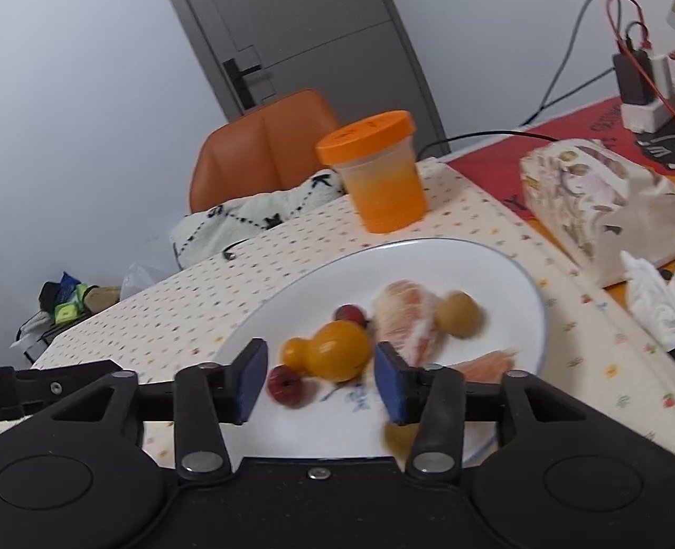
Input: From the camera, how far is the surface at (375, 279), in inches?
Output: around 11.4 in
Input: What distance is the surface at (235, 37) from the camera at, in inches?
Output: around 55.4 in
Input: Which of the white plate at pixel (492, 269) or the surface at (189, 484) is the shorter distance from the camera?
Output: the surface at (189, 484)
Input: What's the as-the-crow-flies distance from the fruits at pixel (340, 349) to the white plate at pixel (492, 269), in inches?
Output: around 4.0 in
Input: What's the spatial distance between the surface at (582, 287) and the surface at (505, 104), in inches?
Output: around 42.9 in
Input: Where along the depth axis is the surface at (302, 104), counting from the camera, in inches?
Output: around 34.7 in
